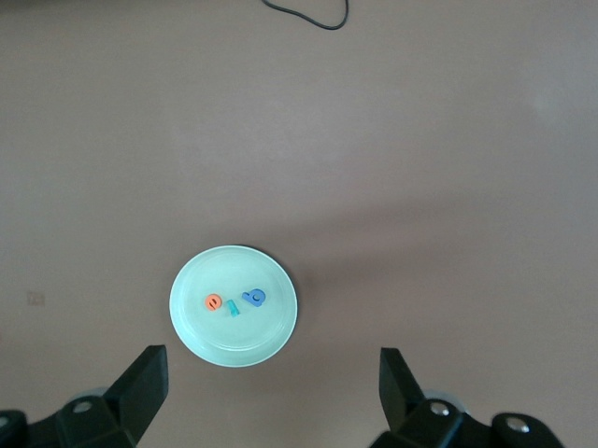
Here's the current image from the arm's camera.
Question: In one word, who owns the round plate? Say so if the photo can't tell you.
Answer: Unknown

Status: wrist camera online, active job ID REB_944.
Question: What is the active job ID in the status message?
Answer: The active job ID is REB_944.

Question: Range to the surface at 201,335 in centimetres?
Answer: 58.3 cm

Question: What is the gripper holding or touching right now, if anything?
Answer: Nothing

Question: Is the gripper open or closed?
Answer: Open

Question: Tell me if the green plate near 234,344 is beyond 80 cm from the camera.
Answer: No

